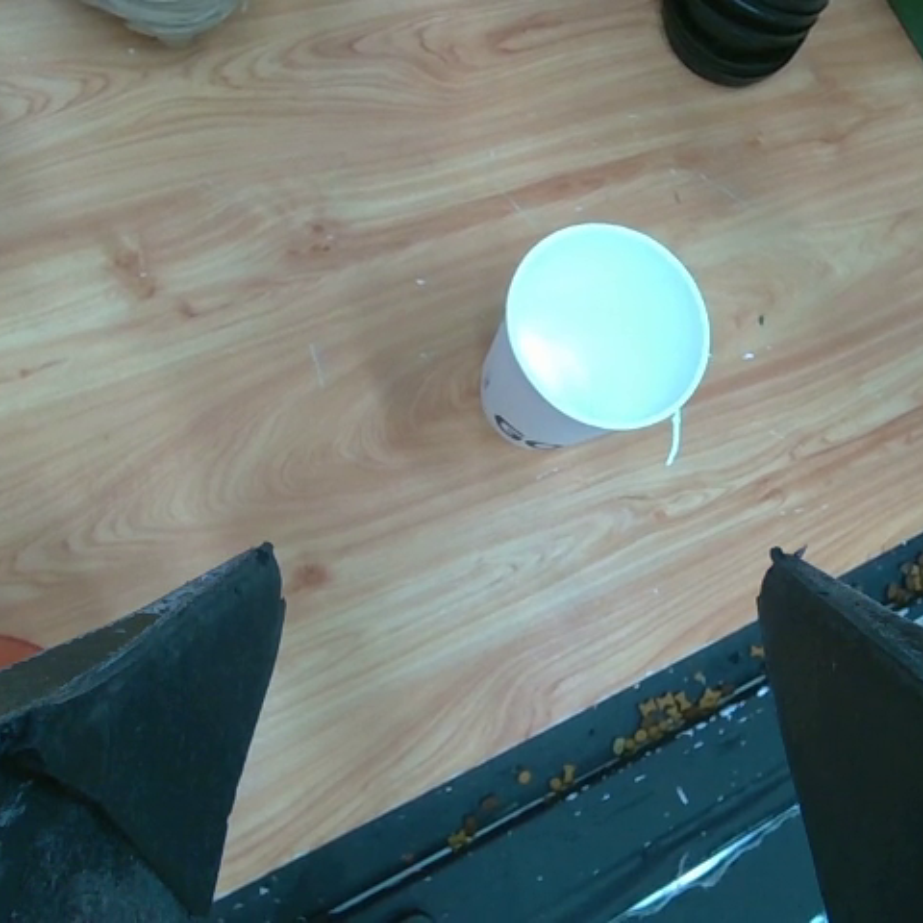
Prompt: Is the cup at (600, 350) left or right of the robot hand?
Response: right

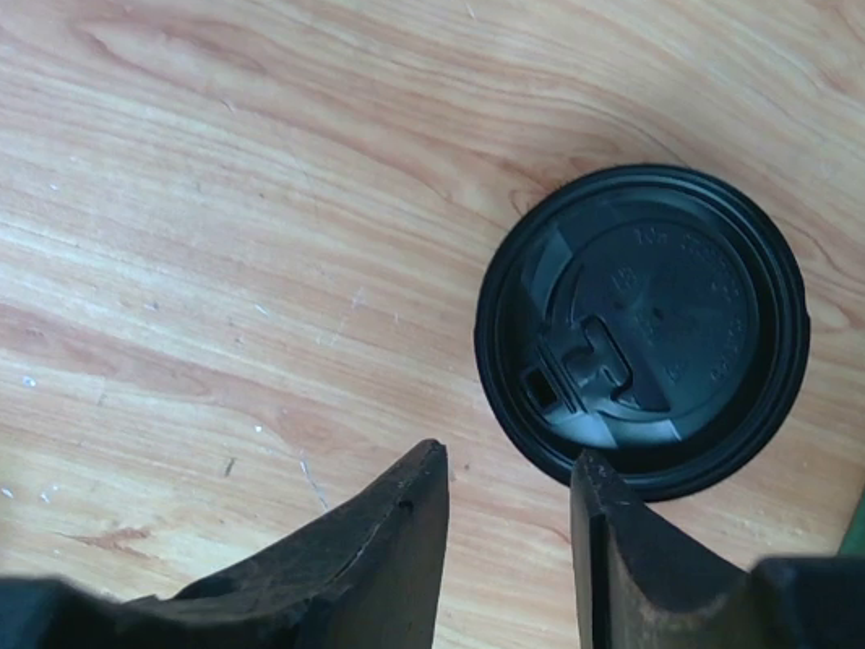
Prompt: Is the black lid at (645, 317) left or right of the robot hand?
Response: right

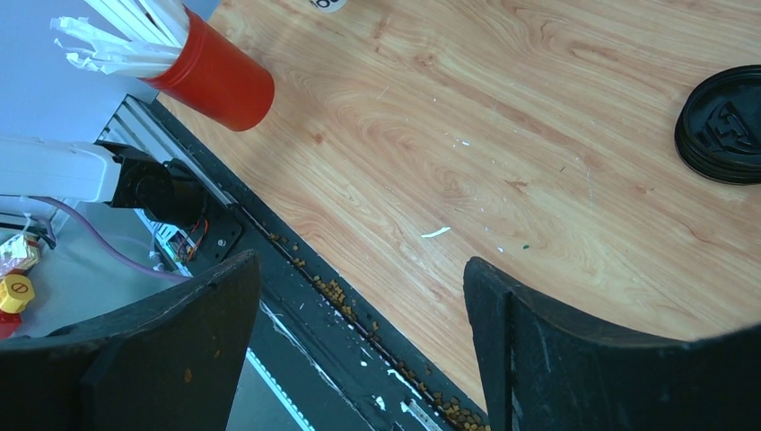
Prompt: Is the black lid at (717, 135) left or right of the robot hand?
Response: right

